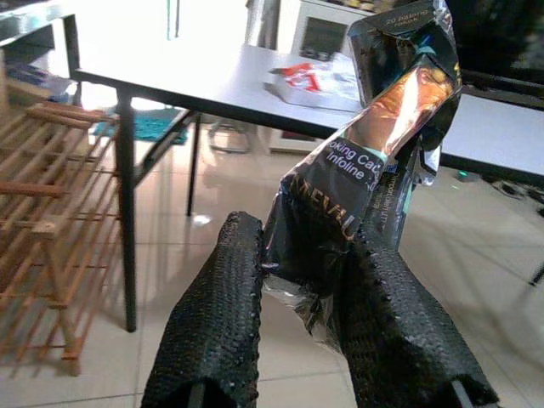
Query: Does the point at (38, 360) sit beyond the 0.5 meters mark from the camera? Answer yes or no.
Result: Yes
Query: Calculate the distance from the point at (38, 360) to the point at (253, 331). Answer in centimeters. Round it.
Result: 103 centimeters
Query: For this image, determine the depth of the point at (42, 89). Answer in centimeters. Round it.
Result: 111 centimeters
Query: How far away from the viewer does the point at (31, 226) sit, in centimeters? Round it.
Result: 63 centimeters
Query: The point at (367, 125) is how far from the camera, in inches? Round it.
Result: 3 inches
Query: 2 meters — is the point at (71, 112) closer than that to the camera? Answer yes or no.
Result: Yes
